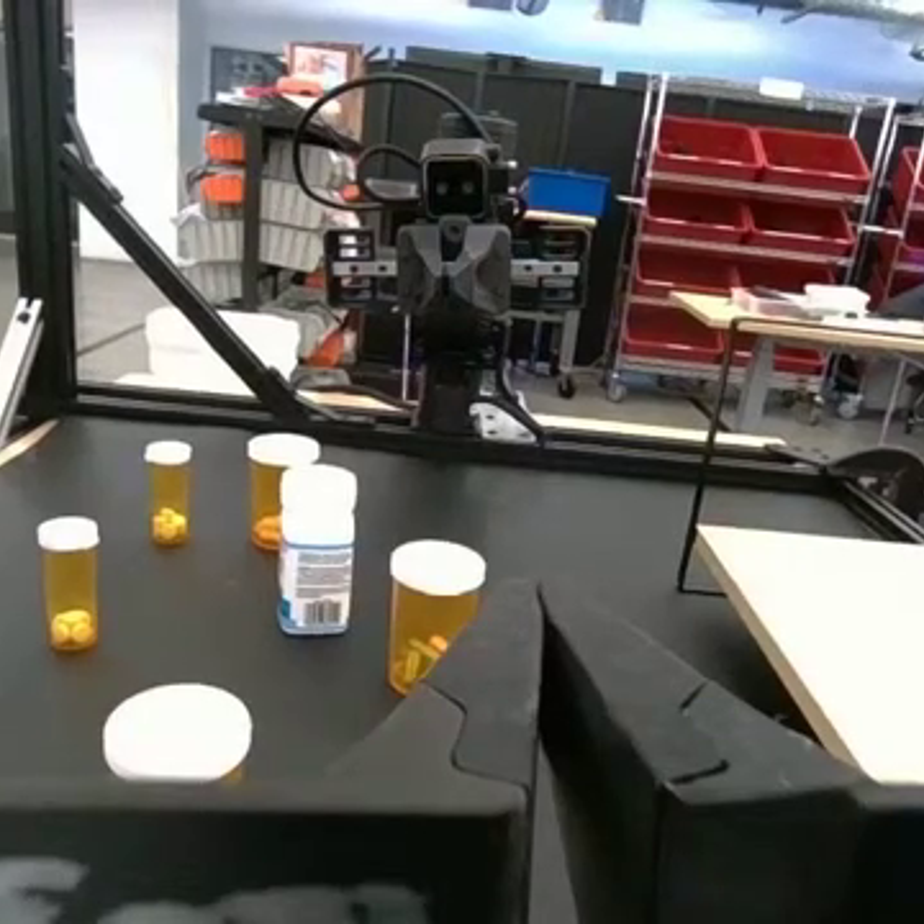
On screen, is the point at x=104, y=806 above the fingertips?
no

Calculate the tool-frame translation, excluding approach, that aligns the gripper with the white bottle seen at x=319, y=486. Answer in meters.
0.079 m left, then 0.107 m down

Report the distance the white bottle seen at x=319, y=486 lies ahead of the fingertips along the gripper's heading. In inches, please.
about 12.1 in

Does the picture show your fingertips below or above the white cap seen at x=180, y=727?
above

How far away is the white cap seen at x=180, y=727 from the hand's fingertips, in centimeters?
about 19.4 cm

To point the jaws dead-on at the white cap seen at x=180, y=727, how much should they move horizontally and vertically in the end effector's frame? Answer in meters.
0.097 m left, then 0.116 m down

